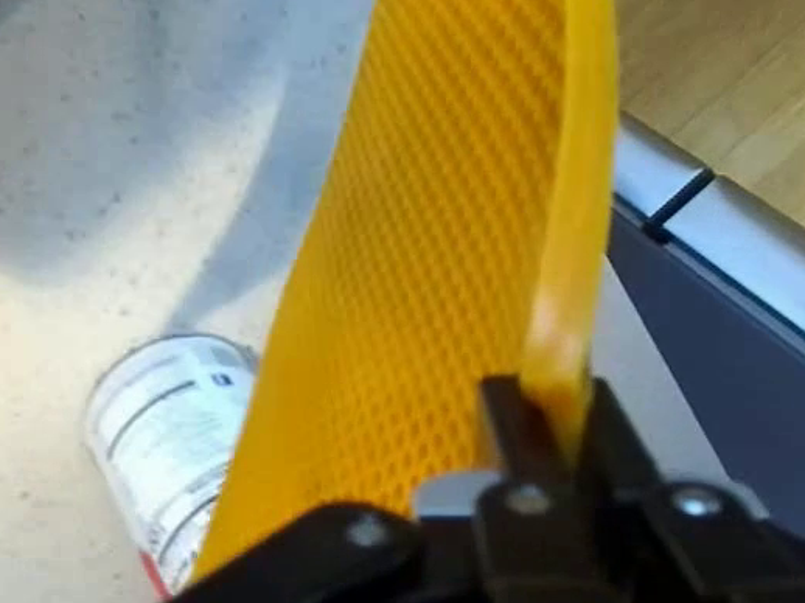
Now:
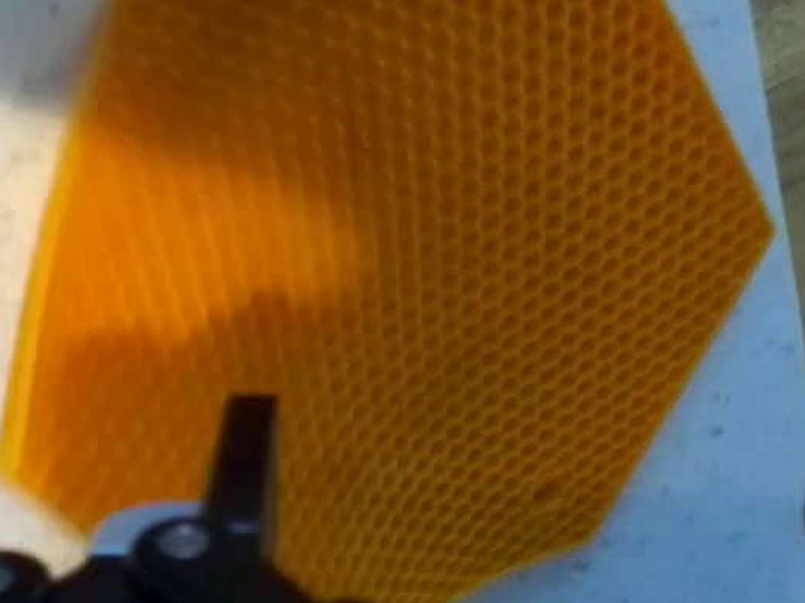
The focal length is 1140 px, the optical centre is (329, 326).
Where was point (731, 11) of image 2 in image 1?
out of view
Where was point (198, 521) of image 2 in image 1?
on the gripper
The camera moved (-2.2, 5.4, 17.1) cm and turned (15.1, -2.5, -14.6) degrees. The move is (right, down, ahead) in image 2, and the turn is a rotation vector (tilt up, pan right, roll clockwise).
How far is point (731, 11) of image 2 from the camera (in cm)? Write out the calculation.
In image 1: out of view, so can't triangulate
Depth by eye ~ 25.3 cm
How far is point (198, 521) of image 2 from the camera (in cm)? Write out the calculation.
In image 1: it moves with the camera, so can't triangulate
Depth by eye ~ 12.3 cm
